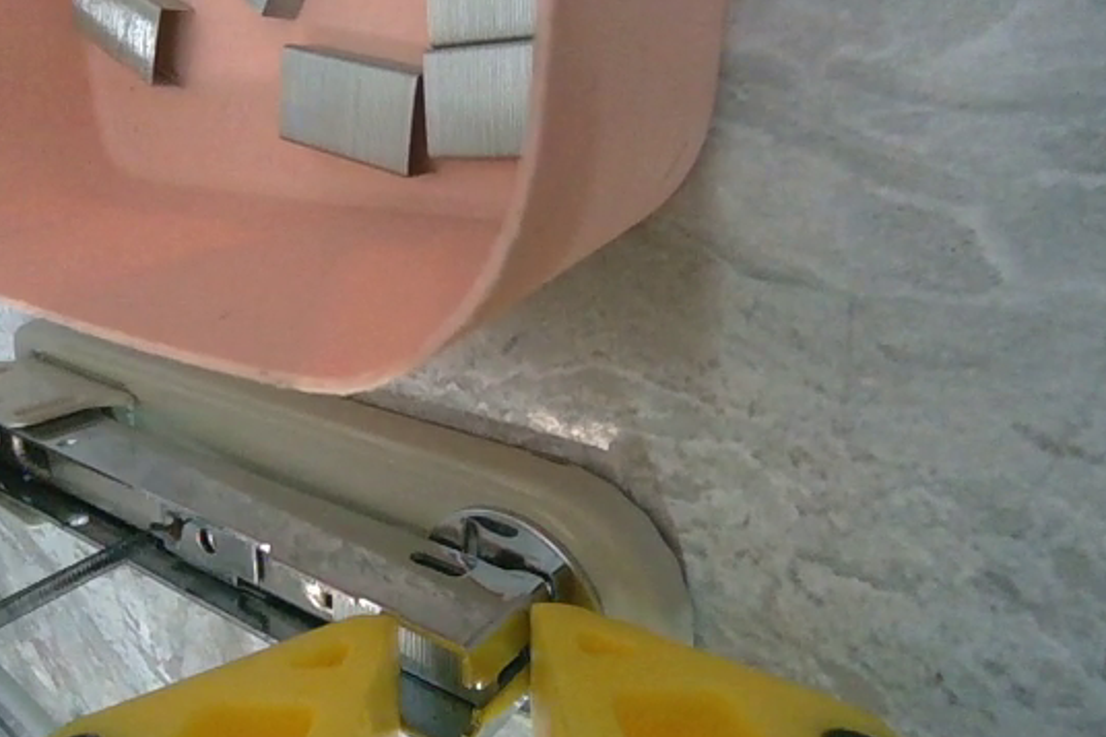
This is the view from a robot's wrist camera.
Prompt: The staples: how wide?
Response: 1.2 centimetres

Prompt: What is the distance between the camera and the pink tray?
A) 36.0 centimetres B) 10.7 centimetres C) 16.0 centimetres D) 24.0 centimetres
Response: B

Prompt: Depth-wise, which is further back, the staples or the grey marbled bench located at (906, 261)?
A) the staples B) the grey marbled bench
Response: A

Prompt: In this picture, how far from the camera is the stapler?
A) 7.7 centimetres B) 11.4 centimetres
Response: B

